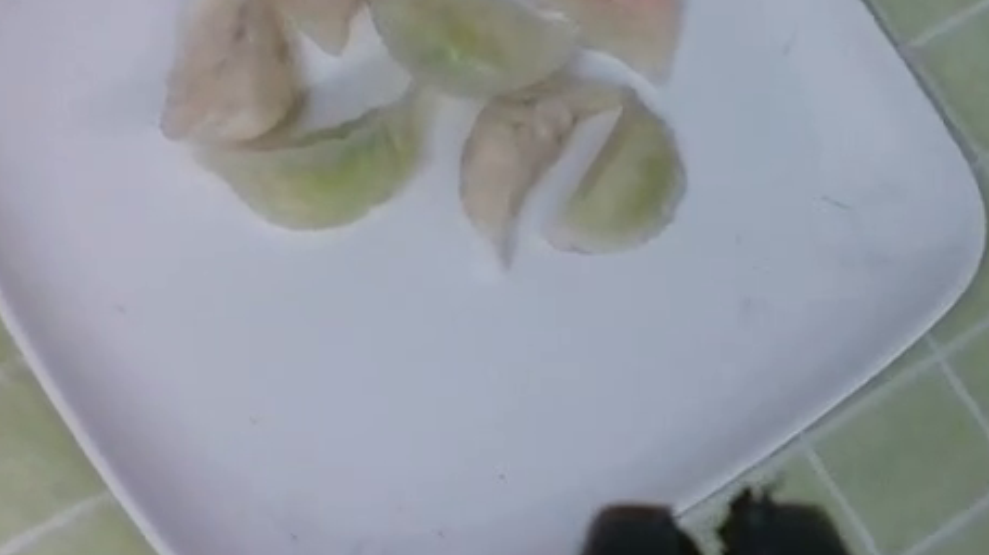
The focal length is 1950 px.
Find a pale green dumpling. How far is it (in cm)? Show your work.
Position in the image: (313, 176)
Opposite edges: (239, 196), (422, 143)
Apparent size = √((422 − 239)² + (196 − 143)²) = 191 px
Physical size ≈ 4.8 cm
Depth = focal length × physical size ÷ apparent size = 1950 × 4.8 ÷ 191 = 49.0 cm
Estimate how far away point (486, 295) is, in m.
0.50
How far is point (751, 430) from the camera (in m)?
0.50
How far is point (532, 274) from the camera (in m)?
0.50
